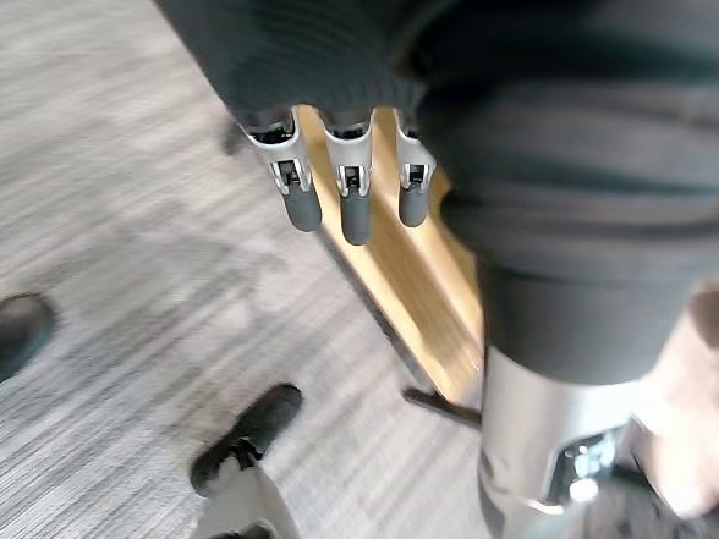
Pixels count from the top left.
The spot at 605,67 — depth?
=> 0.042 m.
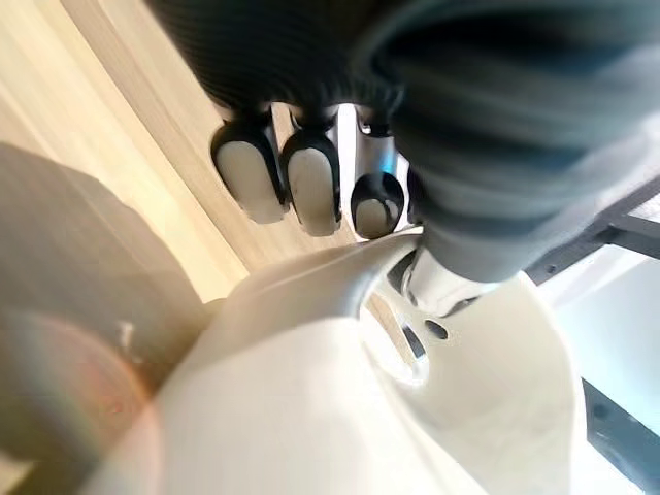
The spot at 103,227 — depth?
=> 0.097 m.
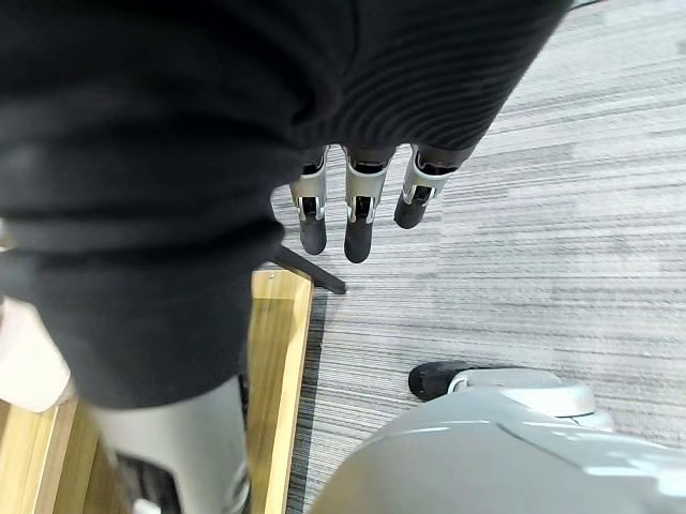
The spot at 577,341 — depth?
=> 0.465 m.
